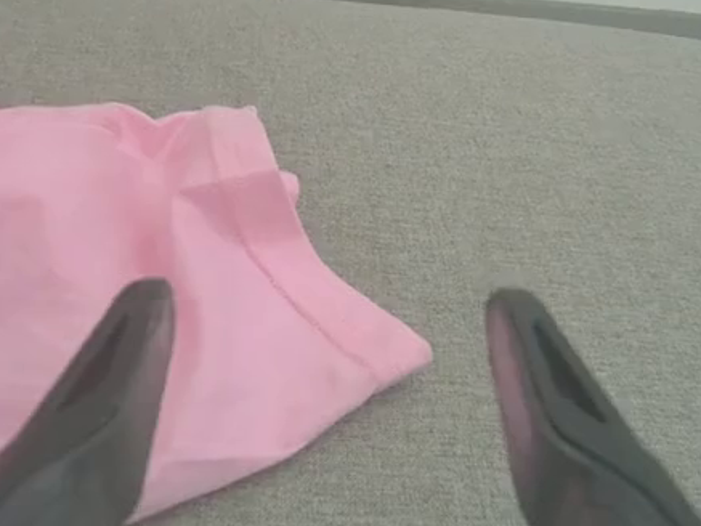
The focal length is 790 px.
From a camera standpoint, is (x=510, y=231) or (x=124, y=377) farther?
(x=510, y=231)

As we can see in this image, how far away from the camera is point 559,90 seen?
14.94 inches

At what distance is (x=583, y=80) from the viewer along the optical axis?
38.9 cm

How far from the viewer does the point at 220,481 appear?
0.635 ft

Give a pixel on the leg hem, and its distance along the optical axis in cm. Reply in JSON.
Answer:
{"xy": [316, 294], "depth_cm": 23.1}

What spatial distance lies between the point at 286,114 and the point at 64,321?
0.499 feet

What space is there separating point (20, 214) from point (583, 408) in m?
0.16

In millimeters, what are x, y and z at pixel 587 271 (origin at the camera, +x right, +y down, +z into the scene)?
(82, 3, 278)

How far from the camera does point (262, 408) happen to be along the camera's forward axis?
0.20m

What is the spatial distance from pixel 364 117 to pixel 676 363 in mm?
151

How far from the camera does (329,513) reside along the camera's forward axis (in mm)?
198

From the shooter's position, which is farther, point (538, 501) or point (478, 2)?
point (478, 2)

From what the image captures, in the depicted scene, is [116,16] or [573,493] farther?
[116,16]

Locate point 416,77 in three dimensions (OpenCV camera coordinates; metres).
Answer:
(0.031, -0.085, 0.364)

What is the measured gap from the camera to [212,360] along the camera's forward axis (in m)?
0.20

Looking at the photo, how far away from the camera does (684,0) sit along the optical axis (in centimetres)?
116.5

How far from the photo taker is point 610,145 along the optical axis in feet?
1.13

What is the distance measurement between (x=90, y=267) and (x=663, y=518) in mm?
165
